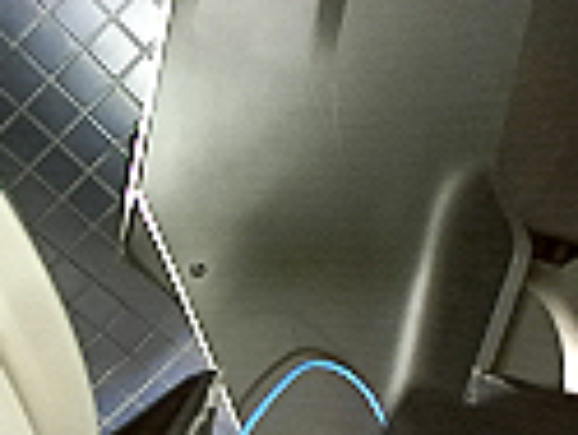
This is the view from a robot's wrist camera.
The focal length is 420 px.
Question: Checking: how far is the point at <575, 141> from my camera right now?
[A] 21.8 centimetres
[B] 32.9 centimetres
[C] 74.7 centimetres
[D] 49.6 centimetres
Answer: B

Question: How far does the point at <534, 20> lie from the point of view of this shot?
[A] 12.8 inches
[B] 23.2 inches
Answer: A

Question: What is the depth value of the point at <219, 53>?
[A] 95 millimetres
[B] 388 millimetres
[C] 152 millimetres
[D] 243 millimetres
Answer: D

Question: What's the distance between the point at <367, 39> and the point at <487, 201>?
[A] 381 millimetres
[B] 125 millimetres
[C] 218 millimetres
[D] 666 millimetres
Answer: B

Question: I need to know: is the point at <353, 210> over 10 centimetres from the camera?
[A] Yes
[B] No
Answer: A

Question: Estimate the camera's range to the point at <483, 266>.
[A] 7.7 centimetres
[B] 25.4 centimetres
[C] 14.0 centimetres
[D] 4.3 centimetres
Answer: B

